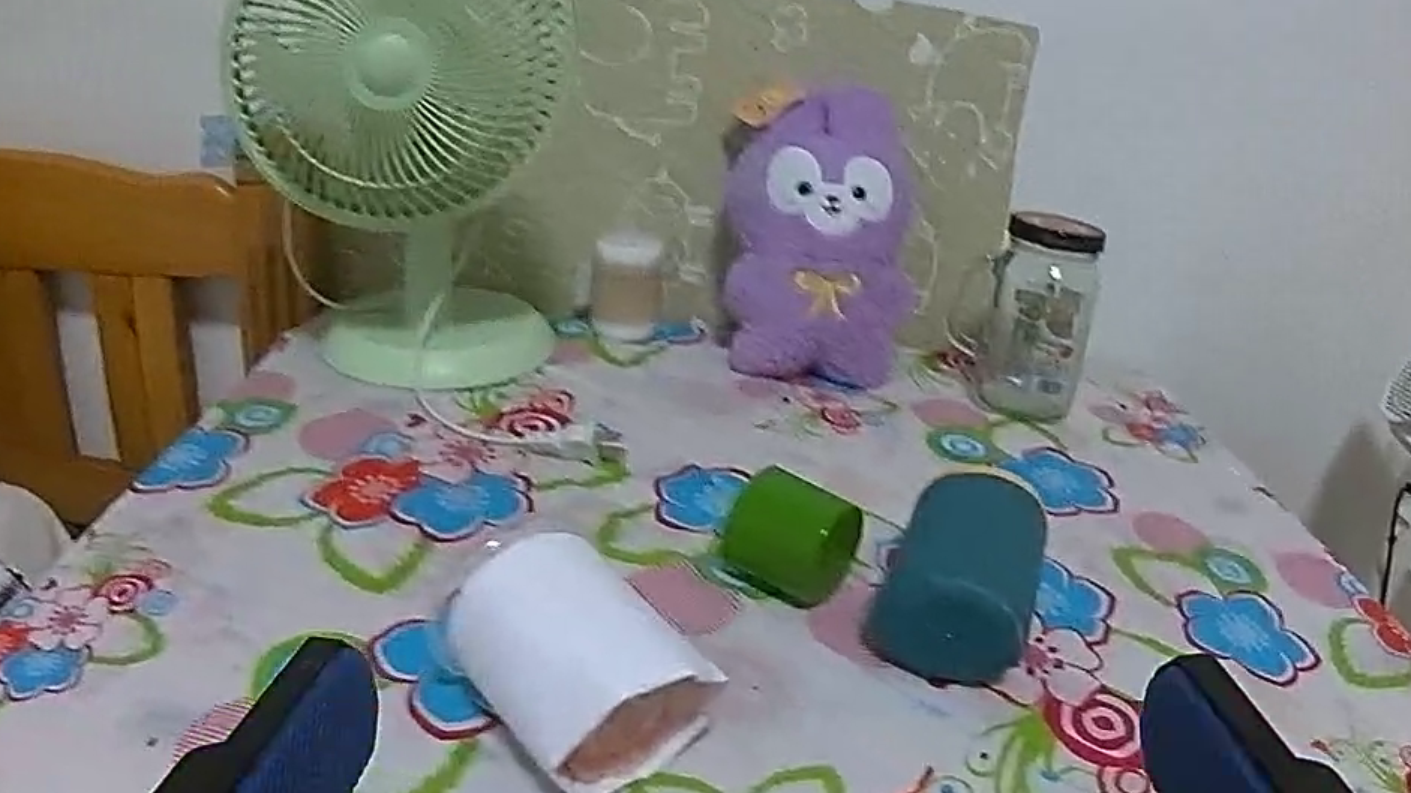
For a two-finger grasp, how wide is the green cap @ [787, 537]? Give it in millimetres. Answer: 61 mm.
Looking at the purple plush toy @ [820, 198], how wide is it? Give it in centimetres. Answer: 12.3 cm.
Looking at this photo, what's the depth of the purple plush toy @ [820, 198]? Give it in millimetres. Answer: 651 mm.
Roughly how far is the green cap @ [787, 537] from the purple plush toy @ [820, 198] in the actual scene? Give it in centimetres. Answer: 32.2 cm.
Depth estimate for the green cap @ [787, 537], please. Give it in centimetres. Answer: 40.1 cm.
